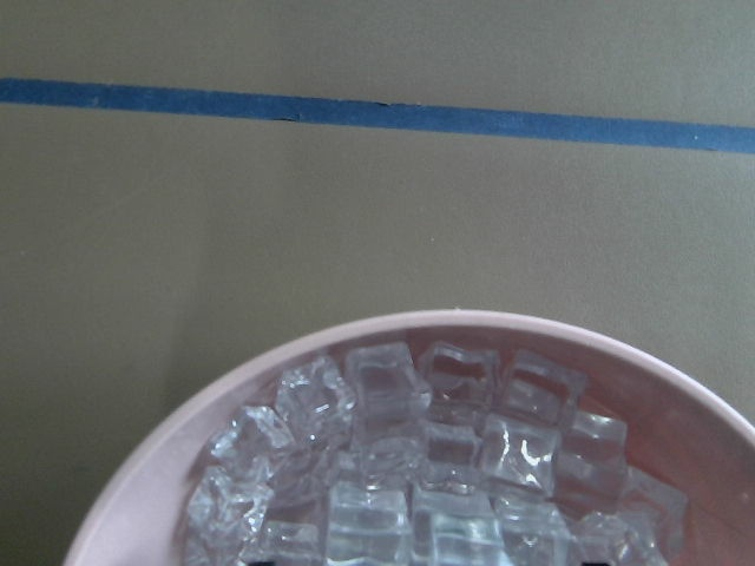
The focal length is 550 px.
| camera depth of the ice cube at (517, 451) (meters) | 0.171 |
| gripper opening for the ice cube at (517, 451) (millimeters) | 23 |
